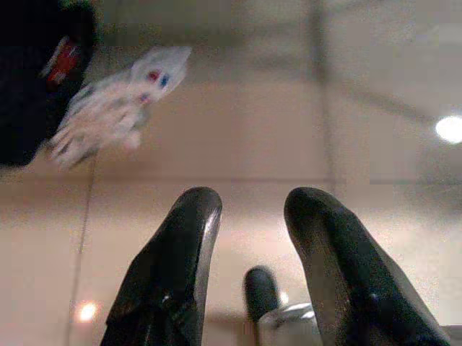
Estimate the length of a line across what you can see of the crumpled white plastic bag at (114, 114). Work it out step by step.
Real size ≈ 34.8 cm
Edges: (49, 152), (185, 74)
Apparent size = √((185 − 49)² + (152 − 74)²) = 157 px
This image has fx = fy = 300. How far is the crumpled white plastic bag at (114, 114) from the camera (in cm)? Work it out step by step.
Distance = focal length × real size ÷ apparent size = 300 × 34.8 ÷ 157 = 66.5 cm
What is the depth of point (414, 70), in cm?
84.7
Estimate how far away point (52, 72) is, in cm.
59.8
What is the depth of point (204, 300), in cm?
7.0
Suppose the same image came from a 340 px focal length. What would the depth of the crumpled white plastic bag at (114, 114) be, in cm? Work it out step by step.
Distance = focal length × real size ÷ apparent size = 340 × 34.8 ÷ 157 = 75.4 cm
